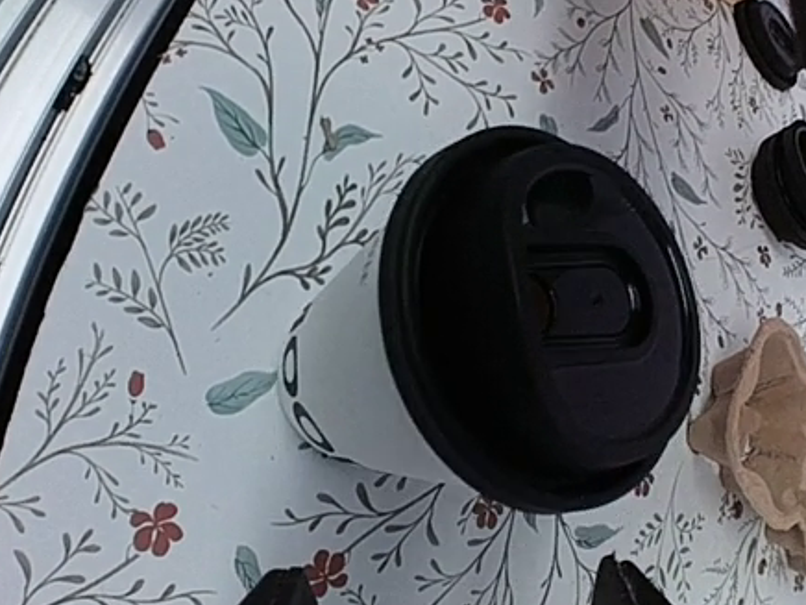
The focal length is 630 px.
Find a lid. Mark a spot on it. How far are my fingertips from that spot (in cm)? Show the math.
Where the fingertips would meet: at (449, 595), depth ≈ 9.3 cm
Lid: at (542, 341), depth ≈ 12.3 cm
Forward = object depth - fingertip depth = 12.3 - 9.3 = 3.0 cm
Right of the fingertips ≈ 1.9 cm
Down from the fingertips ≈ -3.9 cm
Straight-line distance = √(forward² + right² + down²) = √(3.0² + 1.9² + (-3.9)²) = 5.3 cm
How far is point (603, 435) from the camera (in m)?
0.12
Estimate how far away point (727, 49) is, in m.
0.44
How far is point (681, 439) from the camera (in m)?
0.32
